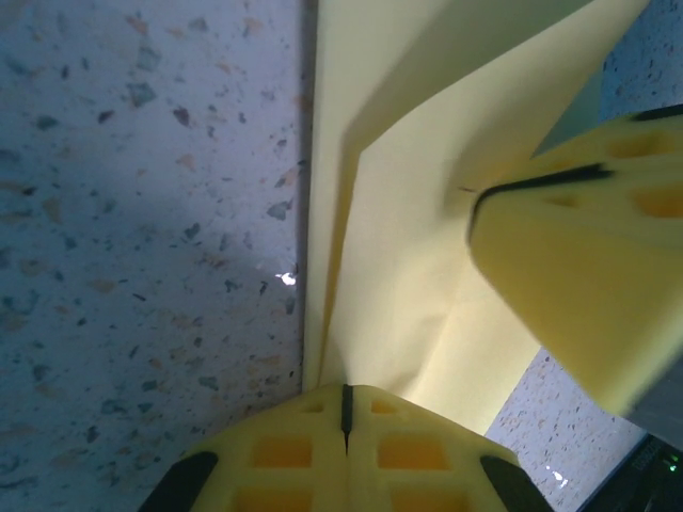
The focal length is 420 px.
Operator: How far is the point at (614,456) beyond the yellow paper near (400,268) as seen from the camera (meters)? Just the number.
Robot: 0.164
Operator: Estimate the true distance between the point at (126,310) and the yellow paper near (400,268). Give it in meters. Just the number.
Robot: 0.053
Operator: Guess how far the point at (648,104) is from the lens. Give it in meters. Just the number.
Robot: 0.136
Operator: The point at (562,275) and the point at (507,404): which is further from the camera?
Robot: point at (507,404)
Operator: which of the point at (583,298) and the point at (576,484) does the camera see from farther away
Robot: point at (576,484)
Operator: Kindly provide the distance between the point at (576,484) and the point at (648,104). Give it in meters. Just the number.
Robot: 0.201
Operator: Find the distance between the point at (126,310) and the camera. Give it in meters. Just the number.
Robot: 0.061
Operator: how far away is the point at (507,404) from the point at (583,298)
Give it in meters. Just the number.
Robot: 0.095
